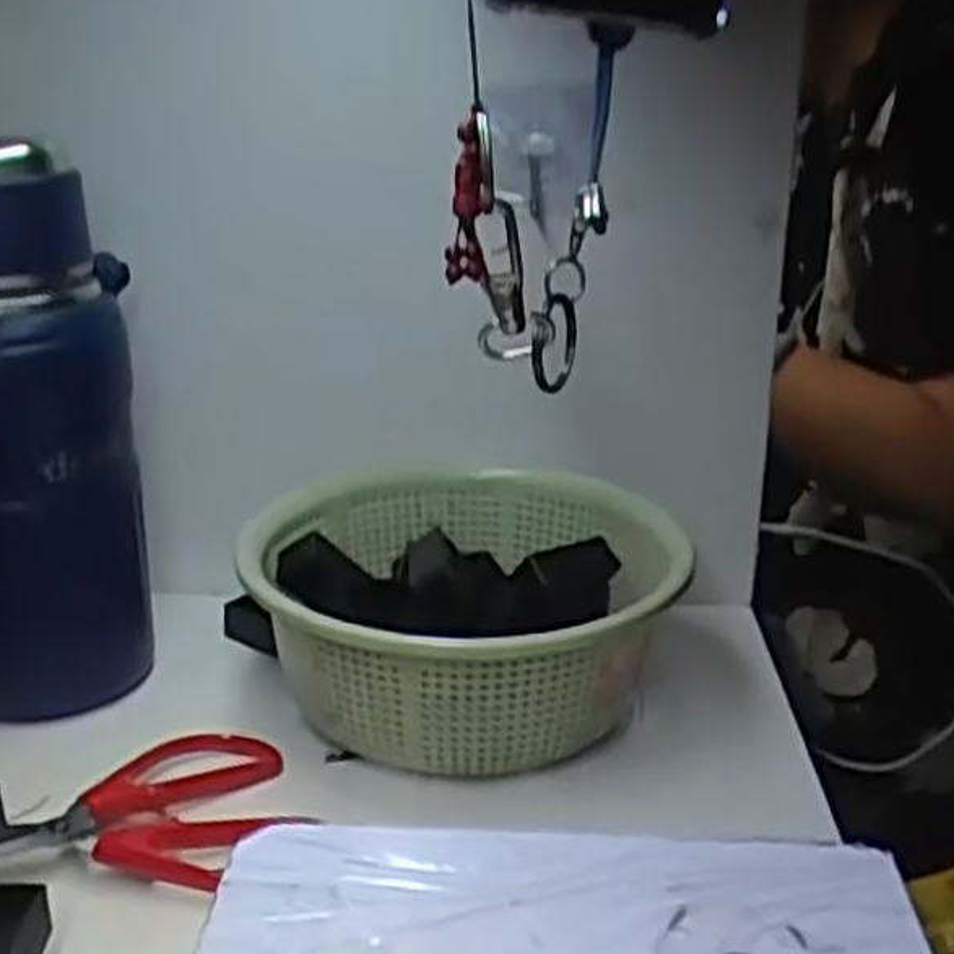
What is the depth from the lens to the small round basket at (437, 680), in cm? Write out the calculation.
Opposite edges: (235, 563), (696, 563)
Physical size across the view ≈ 18.8 cm
Apparent size = 696 − 235 = 461 px
Focal length ≈ 1250 px
Depth = focal length × physical size / apparent size = 1250 × 18.8 / 461 = 51.0 cm
